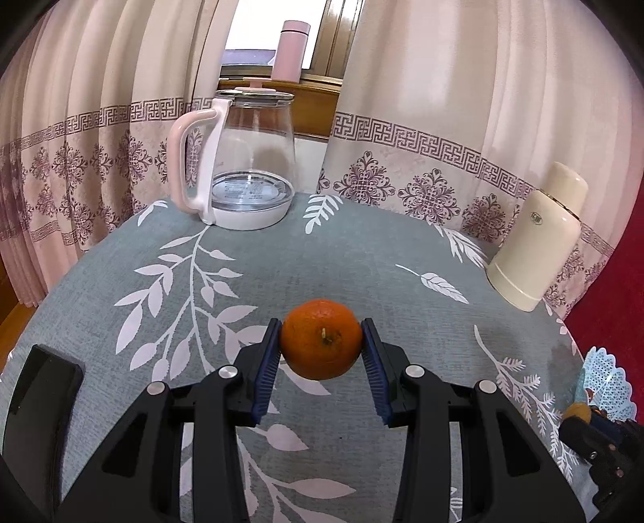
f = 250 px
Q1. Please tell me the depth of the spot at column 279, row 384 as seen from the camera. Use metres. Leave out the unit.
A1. 0.168

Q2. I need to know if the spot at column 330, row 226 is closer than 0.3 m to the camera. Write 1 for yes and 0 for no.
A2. 0

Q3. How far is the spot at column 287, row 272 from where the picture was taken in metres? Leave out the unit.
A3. 0.270

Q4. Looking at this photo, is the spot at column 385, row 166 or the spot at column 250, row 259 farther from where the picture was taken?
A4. spot at column 385, row 166

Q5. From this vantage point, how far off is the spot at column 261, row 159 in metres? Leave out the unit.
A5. 0.312

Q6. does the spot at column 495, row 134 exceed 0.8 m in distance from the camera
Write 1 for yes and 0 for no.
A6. 0

